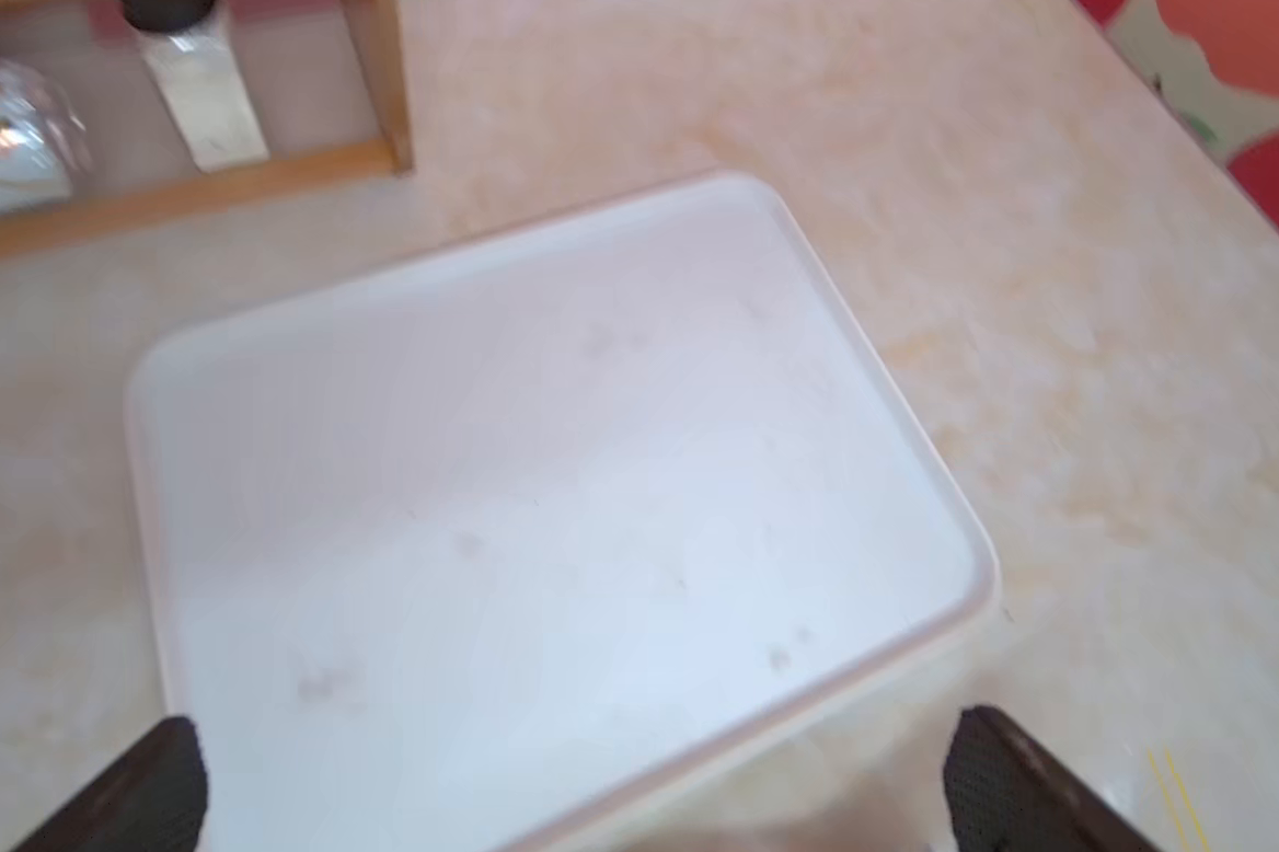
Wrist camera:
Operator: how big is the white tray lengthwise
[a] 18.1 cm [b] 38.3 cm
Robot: [b] 38.3 cm
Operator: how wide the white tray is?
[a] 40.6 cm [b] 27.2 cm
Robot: [b] 27.2 cm
